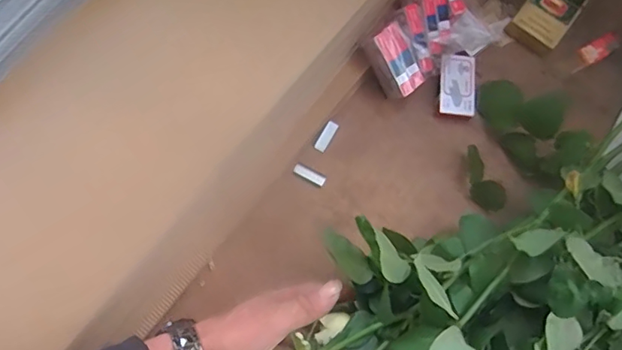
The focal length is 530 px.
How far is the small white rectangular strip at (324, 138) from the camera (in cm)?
57.2
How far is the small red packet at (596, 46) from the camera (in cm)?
61.4
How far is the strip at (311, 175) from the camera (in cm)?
56.0
